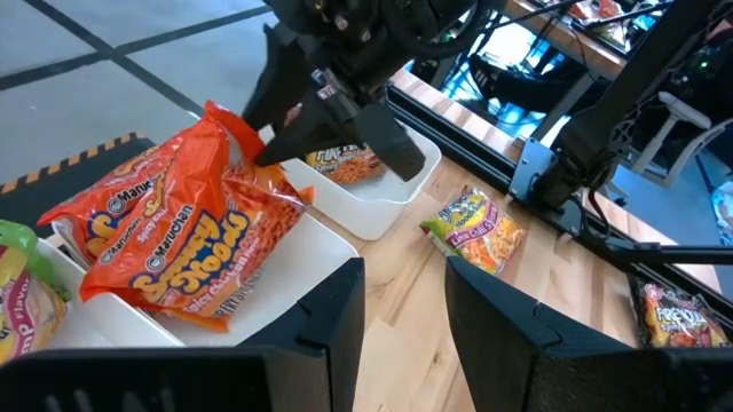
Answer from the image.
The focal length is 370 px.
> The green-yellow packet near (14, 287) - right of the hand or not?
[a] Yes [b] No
[b]
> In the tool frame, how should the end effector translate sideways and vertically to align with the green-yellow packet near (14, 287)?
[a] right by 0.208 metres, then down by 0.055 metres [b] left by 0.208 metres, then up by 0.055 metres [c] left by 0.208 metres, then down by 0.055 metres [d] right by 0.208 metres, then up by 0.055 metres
[c]
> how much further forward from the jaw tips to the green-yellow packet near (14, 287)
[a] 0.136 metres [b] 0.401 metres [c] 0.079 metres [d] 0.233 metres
[c]
